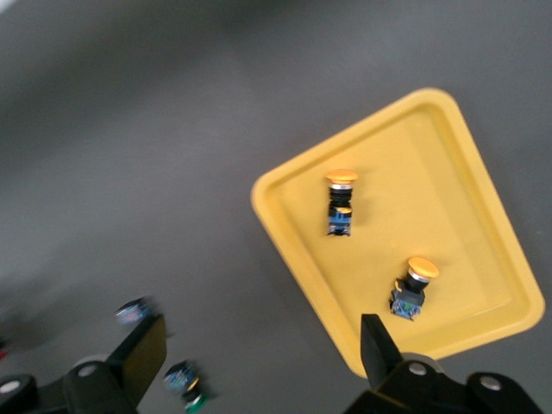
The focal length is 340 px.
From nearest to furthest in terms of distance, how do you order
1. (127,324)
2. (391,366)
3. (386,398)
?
1. (386,398)
2. (391,366)
3. (127,324)

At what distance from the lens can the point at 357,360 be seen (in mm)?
485

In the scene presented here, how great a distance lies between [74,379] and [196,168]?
1.278ft

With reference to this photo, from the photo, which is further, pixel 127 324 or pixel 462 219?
pixel 127 324

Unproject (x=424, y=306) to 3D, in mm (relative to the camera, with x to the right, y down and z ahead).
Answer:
(207, 139, 469)

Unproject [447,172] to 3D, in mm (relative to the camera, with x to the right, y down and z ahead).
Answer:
(212, -44, 417)

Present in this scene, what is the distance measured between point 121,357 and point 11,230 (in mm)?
586

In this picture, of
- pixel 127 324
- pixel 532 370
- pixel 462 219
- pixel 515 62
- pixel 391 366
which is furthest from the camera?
pixel 127 324

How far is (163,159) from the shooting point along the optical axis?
47.5 cm

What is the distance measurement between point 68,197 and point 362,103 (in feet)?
1.51

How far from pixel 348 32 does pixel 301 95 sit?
90mm

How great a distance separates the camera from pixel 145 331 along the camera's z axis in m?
0.13

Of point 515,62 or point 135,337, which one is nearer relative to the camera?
point 135,337

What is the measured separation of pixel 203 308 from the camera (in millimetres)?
534

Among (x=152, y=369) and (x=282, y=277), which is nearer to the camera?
(x=152, y=369)

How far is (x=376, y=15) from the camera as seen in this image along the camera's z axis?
1.257ft

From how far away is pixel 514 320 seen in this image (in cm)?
43.0

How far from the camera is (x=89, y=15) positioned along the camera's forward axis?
436mm

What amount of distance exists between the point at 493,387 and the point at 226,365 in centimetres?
53.2

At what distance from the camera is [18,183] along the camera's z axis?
526 millimetres

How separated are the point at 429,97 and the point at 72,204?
531 millimetres

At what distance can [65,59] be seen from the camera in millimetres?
458

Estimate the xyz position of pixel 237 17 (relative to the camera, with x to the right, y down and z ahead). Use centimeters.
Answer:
(-5.0, -23.5, 40.8)
